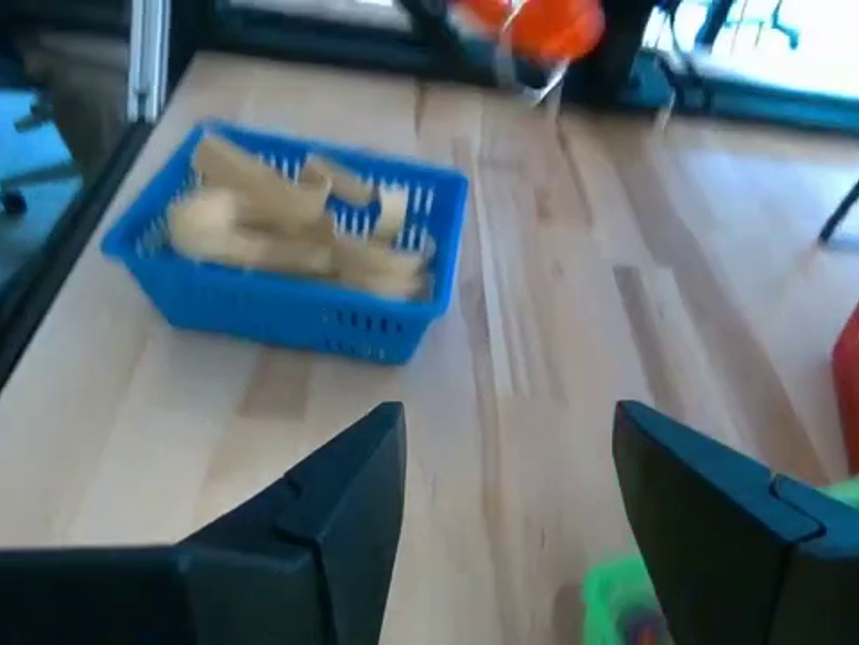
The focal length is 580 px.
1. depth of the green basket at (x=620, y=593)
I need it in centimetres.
20.6cm
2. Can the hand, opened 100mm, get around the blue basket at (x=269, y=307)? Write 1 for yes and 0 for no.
0
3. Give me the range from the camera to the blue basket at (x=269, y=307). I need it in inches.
10.5in
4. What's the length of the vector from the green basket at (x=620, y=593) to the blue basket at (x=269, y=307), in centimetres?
18.9cm
